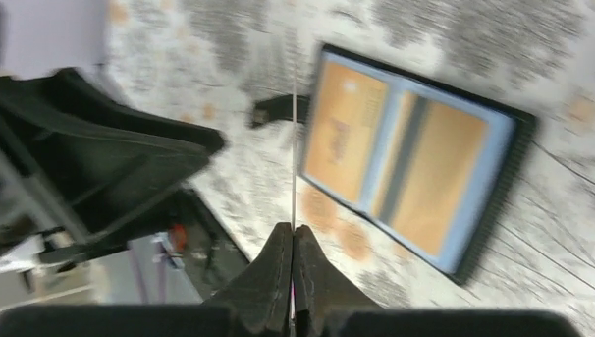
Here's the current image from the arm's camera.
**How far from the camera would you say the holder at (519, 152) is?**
208mm

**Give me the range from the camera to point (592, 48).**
185mm

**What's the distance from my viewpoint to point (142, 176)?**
234mm

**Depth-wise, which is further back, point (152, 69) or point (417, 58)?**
point (152, 69)

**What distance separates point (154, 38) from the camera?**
508mm

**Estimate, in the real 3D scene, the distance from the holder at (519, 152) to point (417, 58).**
80mm

